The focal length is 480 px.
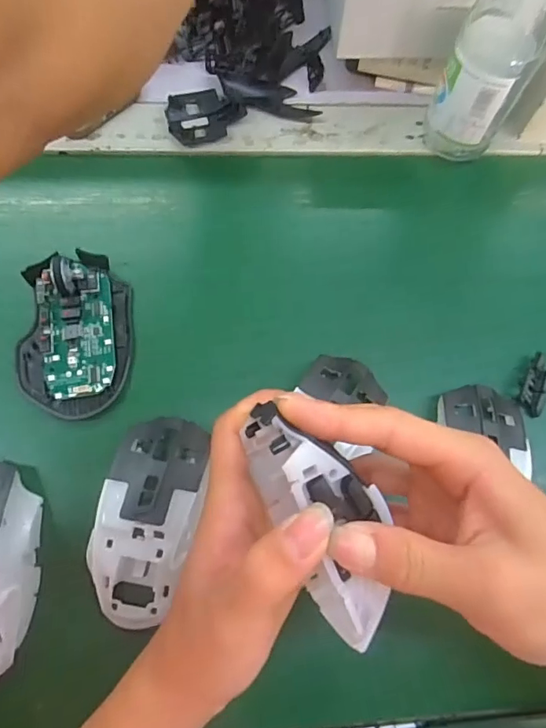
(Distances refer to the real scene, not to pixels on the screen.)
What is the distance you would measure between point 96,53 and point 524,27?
12.66 inches

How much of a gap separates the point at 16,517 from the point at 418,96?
1.455 ft

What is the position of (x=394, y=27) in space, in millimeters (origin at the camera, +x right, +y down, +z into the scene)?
(91, -250, 335)

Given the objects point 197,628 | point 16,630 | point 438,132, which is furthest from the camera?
point 438,132

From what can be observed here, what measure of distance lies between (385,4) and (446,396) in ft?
0.921

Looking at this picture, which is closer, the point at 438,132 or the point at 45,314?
the point at 45,314

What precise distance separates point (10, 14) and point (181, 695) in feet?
0.808

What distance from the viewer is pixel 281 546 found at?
0.600 ft

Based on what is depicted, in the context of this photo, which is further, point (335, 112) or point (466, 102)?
point (335, 112)

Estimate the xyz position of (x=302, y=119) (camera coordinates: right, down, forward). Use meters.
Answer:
(0.026, -0.212, 0.400)

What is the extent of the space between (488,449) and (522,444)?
0.420ft

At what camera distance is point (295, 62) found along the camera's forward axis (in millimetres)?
415

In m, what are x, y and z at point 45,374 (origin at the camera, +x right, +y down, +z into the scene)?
(-0.149, 0.006, 0.328)

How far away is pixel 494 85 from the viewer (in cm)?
30.8

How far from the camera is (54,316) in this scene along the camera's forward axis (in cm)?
33.6

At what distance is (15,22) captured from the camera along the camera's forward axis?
0.130 metres

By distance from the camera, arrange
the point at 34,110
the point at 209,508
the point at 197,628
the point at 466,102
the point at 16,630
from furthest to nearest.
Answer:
the point at 466,102 > the point at 16,630 > the point at 209,508 > the point at 197,628 > the point at 34,110

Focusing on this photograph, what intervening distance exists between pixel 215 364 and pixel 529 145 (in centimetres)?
40.0

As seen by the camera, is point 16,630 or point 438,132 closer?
point 16,630

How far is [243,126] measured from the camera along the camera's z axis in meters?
0.393

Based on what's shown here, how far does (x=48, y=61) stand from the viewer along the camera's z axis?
0.480ft

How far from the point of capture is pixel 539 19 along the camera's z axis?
1.035ft

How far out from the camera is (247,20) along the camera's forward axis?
40.3 centimetres
